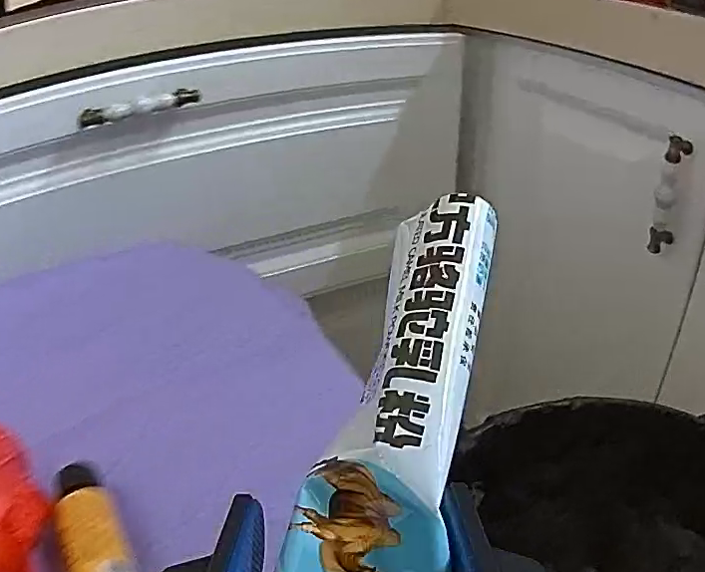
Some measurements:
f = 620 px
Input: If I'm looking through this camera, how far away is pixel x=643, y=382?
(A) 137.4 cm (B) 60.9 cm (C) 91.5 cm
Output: B
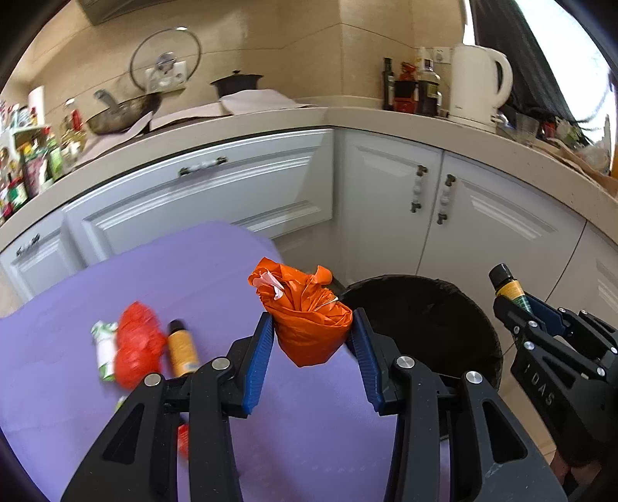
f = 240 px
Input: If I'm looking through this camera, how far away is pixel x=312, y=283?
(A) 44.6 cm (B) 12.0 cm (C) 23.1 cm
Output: B
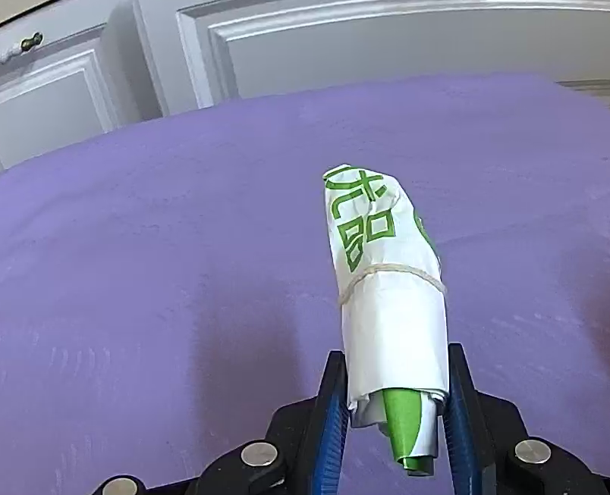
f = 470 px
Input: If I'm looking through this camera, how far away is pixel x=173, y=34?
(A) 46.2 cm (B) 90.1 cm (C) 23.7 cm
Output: A
